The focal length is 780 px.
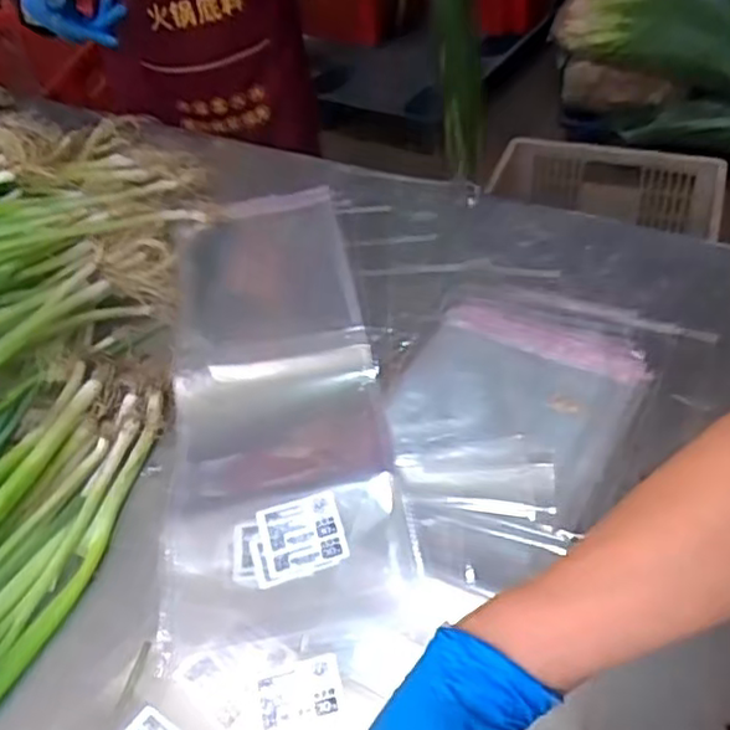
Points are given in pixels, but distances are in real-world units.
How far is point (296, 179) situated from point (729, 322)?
0.570 metres

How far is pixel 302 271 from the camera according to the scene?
86.4 centimetres

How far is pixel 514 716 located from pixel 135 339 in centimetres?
57.1

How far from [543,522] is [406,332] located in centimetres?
26.9

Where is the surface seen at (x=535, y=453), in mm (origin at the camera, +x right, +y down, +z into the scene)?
(144, 75, 658)

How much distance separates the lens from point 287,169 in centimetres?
106.9

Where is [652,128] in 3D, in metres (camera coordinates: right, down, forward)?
(0.823, -0.677, 2.234)

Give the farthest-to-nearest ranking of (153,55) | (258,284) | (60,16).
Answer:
(153,55) > (60,16) > (258,284)

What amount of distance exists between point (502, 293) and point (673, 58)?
1712 millimetres

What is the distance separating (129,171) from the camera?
1012mm

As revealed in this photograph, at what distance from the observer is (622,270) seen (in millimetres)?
822

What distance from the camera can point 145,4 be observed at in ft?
4.183

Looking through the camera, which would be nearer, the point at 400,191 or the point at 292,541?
the point at 292,541

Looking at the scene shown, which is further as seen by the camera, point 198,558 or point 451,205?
point 451,205

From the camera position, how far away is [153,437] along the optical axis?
0.700 metres

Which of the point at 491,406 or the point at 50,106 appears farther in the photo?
the point at 50,106

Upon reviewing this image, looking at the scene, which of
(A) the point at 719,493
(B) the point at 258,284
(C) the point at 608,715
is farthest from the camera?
(B) the point at 258,284

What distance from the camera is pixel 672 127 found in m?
2.214

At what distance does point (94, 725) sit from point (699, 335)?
609mm

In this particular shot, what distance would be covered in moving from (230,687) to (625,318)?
0.503 m

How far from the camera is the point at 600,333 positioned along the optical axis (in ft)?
2.500

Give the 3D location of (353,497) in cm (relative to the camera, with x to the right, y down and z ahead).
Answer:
(-0.9, 10.6, 62.7)

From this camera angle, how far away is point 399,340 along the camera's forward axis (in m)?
0.775
